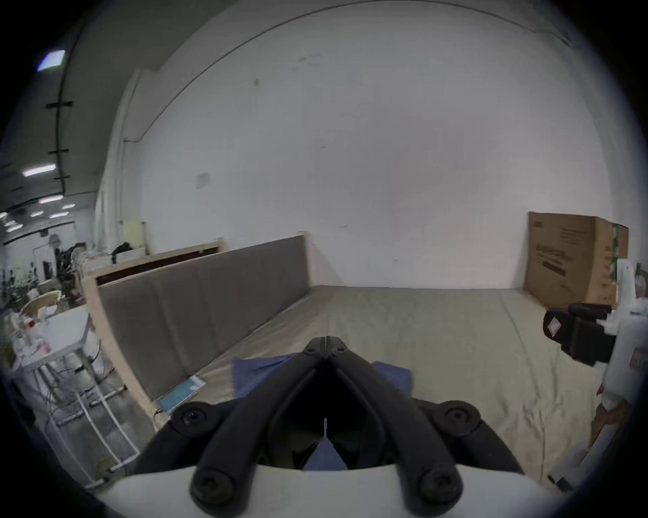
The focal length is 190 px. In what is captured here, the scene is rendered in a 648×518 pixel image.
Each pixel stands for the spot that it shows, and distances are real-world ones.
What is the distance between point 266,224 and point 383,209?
0.855 meters

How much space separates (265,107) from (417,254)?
5.183ft

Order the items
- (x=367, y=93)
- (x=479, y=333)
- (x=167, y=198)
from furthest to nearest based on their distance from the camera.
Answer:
(x=167, y=198), (x=367, y=93), (x=479, y=333)

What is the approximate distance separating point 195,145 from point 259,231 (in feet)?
4.469

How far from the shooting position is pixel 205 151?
4.913 feet

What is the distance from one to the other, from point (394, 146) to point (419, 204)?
37.7 cm

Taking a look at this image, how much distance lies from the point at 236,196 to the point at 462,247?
1702 millimetres

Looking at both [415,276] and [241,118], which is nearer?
[415,276]

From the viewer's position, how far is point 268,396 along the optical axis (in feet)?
0.189

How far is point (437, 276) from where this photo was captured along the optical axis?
40.81 inches

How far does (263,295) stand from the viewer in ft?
2.733

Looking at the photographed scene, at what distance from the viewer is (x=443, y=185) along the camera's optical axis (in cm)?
91.7

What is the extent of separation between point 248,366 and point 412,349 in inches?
20.96

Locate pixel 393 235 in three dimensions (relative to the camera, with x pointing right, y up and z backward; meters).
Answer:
(0.410, 0.148, -1.095)

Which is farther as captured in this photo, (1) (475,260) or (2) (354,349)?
(1) (475,260)

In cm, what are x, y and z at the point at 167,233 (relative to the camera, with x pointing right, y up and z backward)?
(-216.6, 36.6, -206.5)

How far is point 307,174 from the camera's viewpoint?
3.934 feet

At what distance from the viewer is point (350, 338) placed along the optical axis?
670mm

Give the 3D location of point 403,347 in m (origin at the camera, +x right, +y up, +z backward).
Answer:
(0.266, -0.297, -0.569)

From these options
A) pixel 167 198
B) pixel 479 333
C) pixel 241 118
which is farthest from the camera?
pixel 167 198

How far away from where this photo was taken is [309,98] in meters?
1.051

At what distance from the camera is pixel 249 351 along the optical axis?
612 millimetres

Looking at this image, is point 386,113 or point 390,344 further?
point 386,113
